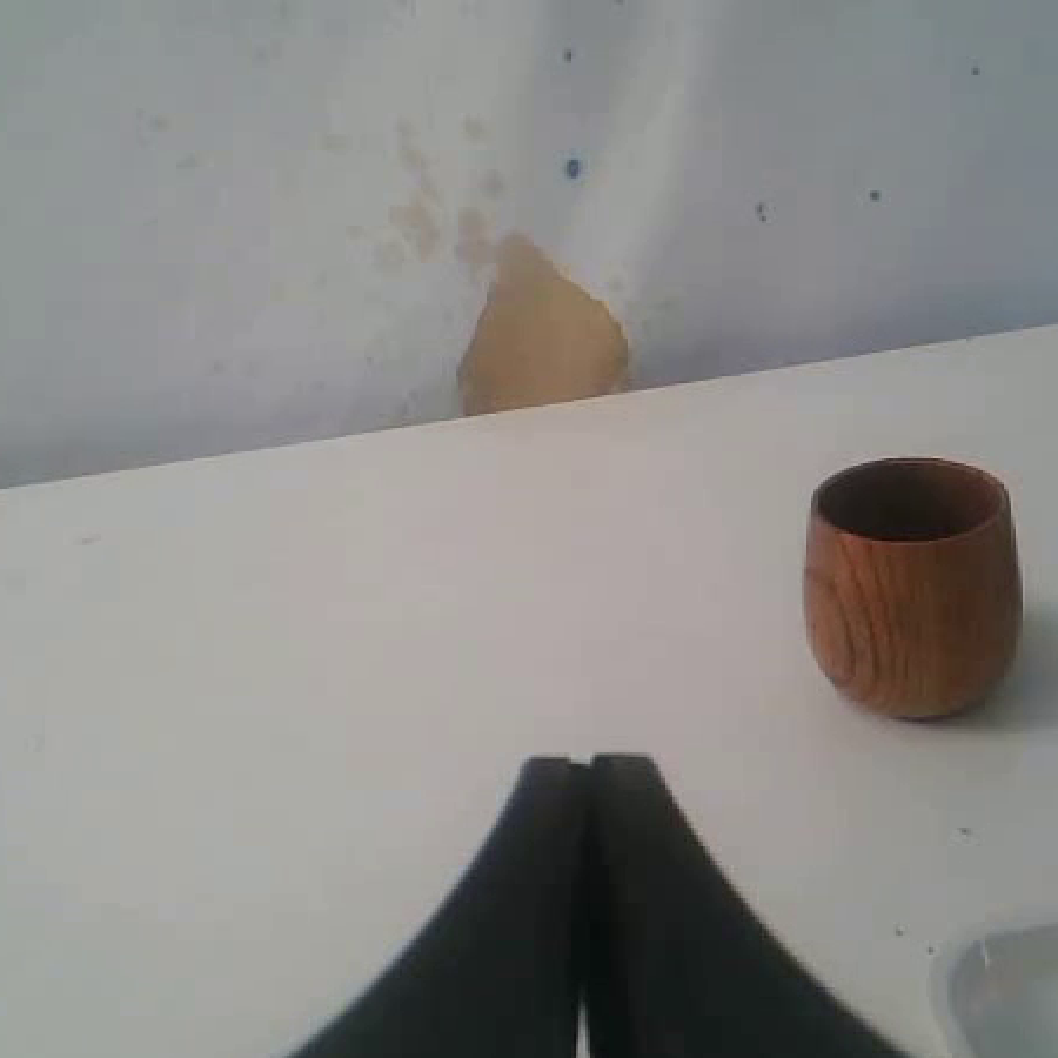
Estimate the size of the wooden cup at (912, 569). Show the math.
Actual size: about 9.4 cm
Edge pixels: (912, 459), (912, 720)
Size in pixels = 720 - 459 = 261 px
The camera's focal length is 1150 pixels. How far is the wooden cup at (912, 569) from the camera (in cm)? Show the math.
Depth = focal length * actual size / size in pixels = 1150 * 9.4 / 261 = 41.4 cm
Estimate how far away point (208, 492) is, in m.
0.688
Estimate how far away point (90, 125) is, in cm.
67.3
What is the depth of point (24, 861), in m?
0.417
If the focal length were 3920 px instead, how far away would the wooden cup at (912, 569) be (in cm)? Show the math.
Depth = focal length * actual size / size in pixels = 3920 * 9.4 / 261 = 141.2 cm
